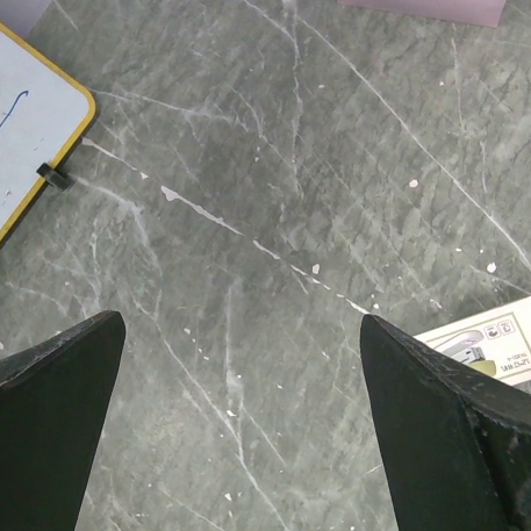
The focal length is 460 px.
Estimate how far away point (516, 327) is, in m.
0.320
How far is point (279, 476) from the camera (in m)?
0.371
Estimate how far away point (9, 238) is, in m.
0.484
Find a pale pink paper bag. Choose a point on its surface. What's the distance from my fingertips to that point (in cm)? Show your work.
Where the fingertips would meet: pixel (261, 326), depth ≈ 14.9 cm
Pale pink paper bag: pixel (472, 5), depth ≈ 39.0 cm
Ahead = object depth - fingertip depth = 39.0 - 14.9 = 24.1 cm
Right of the fingertips ≈ 18.4 cm
Down from the fingertips ≈ -24.7 cm
Straight-line distance = √(ahead² + right² + down²) = √(24.1² + 18.4² + (-24.7)²) = 39.1 cm
